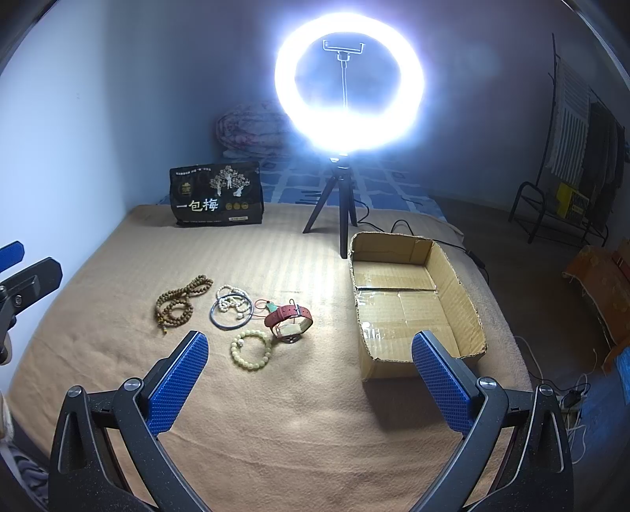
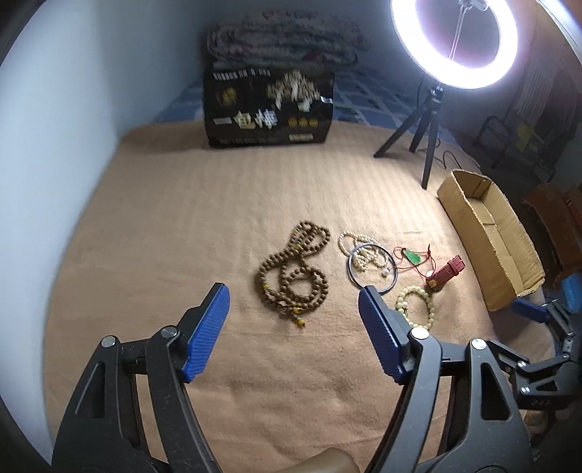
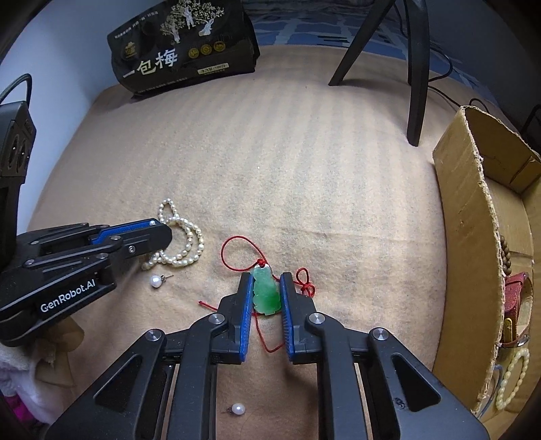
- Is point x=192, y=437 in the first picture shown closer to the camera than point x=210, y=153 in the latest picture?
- No.
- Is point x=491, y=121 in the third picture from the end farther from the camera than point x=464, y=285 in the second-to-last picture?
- Yes.
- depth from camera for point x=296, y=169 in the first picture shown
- 98.6 centimetres.
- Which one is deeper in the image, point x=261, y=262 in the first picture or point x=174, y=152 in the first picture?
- Point x=174, y=152 in the first picture.
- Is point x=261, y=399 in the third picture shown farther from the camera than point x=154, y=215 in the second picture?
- No.
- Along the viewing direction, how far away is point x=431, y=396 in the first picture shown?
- 25.4 centimetres.
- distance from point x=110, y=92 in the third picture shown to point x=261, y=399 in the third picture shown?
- 66.1 centimetres.
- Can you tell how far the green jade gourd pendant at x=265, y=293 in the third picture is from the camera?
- 12.0 centimetres.
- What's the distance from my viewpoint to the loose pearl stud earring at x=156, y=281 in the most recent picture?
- 13.3 centimetres.
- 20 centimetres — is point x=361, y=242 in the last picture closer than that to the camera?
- Yes.
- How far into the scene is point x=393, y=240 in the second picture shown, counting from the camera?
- 30.1 centimetres.
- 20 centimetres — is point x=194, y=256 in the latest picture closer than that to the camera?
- Yes.
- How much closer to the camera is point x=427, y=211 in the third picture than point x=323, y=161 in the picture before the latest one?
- 27.5 centimetres.
